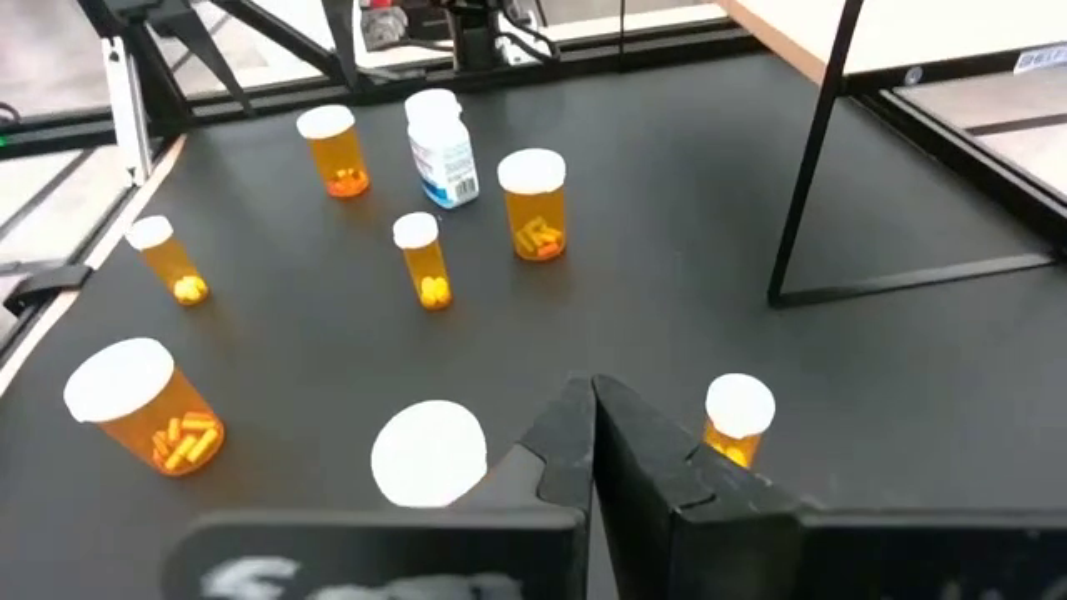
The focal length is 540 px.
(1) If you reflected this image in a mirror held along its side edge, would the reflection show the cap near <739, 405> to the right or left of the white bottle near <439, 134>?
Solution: left
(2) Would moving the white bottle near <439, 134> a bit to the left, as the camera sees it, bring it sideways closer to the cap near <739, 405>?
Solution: no
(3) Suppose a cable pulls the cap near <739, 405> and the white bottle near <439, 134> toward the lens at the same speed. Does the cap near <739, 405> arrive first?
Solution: yes
